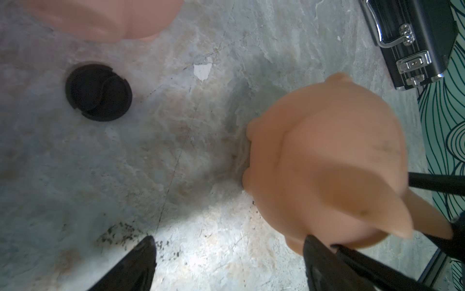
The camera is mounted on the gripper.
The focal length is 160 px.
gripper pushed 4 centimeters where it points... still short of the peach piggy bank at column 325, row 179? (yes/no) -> no
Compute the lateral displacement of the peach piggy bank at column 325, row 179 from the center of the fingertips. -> Maybe 57 millimeters right.
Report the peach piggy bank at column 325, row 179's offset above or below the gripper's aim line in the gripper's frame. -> Move 30 millimeters up.
